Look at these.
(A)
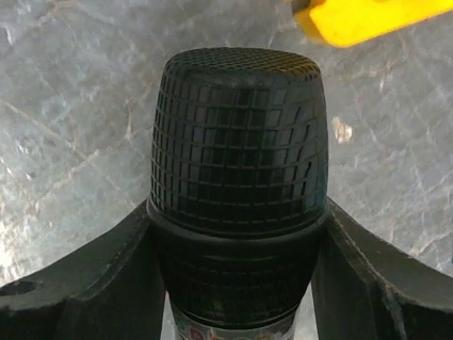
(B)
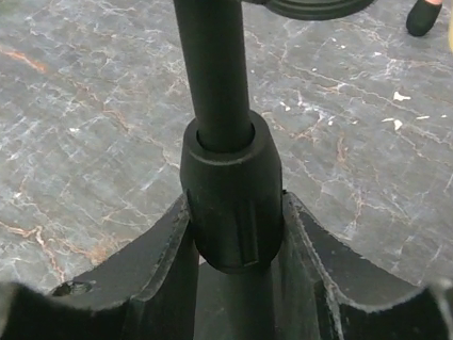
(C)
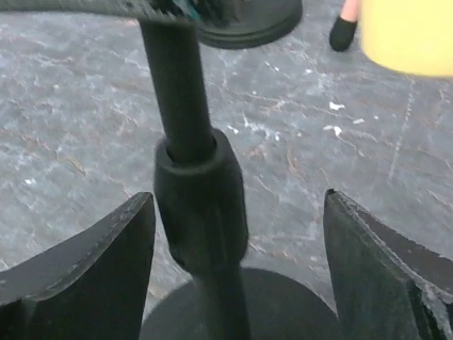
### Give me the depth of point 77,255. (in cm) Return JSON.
{"answer_cm": 9.3}

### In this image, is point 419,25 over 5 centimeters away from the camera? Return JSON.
{"answer": true}

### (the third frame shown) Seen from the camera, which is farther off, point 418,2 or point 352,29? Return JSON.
{"answer": "point 352,29"}

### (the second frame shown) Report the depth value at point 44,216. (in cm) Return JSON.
{"answer_cm": 28.8}

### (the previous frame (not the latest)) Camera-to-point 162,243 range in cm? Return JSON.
{"answer_cm": 10.0}

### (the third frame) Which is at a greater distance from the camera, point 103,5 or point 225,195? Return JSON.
{"answer": "point 225,195"}

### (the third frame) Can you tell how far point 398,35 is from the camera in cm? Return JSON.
{"answer_cm": 7.3}

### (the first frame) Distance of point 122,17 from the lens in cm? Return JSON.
{"answer_cm": 13.8}

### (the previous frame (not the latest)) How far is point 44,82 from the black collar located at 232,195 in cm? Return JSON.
{"answer_cm": 30.9}

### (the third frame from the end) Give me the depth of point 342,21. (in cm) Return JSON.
{"answer_cm": 13.2}

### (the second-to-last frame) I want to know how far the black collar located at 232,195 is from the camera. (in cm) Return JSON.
{"answer_cm": 10.5}

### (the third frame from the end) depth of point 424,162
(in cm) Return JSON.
{"answer_cm": 16.6}

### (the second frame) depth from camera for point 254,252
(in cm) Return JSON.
{"answer_cm": 12.0}

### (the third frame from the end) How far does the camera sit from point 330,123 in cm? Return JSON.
{"answer_cm": 15.7}

